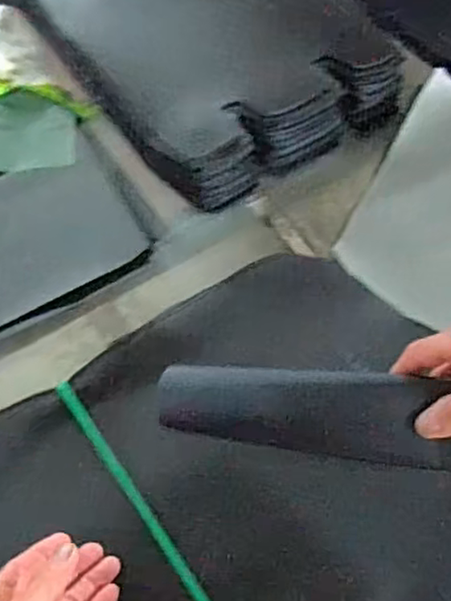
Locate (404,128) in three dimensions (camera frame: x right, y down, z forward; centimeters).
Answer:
(20.4, -19.0, 72.3)

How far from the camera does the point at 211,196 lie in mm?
725

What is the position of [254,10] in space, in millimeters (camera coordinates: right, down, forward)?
(38, -326, 771)

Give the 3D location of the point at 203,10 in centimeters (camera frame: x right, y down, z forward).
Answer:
(-2.0, -32.8, 78.5)

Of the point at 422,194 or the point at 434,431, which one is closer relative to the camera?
the point at 434,431

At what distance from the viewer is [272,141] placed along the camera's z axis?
0.724 meters

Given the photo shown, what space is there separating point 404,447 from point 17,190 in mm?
529

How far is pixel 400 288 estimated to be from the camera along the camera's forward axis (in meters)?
0.655

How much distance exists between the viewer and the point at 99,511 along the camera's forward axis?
0.497 m

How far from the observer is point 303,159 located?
0.783 m

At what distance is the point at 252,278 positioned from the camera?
0.580 meters

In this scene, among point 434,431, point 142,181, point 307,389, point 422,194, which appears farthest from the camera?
point 142,181

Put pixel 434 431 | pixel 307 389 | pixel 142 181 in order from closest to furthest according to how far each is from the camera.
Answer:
pixel 434 431, pixel 307 389, pixel 142 181

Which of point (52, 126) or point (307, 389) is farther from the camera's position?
point (52, 126)

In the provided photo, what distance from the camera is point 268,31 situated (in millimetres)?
765

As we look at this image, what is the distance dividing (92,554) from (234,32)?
584 millimetres

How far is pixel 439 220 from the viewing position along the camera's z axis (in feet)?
2.242

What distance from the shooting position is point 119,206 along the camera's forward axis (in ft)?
2.432

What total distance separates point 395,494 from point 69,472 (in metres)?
0.256

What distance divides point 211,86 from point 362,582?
537 millimetres

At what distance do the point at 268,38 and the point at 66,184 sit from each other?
0.283 metres

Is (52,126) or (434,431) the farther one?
(52,126)

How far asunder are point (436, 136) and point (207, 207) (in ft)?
0.873
